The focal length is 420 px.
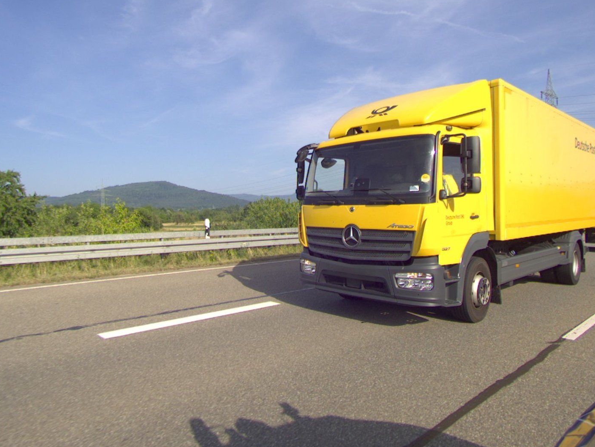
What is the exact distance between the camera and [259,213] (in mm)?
33368

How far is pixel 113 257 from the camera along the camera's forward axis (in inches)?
405

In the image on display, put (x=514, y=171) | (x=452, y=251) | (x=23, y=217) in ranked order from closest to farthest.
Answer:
(x=452, y=251), (x=514, y=171), (x=23, y=217)

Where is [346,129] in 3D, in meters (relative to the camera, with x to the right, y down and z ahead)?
(0.78, -1.45, 6.91)

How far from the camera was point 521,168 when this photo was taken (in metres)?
6.88

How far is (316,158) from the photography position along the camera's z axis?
22.1ft

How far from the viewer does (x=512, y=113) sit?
257 inches

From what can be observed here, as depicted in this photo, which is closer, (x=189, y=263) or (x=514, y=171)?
(x=514, y=171)

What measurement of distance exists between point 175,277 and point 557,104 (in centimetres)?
808

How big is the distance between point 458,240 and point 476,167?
91 cm

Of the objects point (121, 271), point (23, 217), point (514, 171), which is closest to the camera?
point (514, 171)

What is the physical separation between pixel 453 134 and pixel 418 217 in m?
1.14

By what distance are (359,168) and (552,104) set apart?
357 centimetres

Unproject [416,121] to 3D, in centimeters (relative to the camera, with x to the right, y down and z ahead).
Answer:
(161, -135, 601)

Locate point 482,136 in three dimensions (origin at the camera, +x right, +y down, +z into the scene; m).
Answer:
(2.23, -1.02, 5.40)

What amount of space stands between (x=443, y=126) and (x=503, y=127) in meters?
1.33

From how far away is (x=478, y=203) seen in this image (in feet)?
19.9

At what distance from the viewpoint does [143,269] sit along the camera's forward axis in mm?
10004

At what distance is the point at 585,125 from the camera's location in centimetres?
974

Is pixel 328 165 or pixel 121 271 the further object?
pixel 121 271

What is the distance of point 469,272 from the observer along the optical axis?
5.85m

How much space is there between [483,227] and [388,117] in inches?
77.2

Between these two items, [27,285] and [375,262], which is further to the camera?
[27,285]
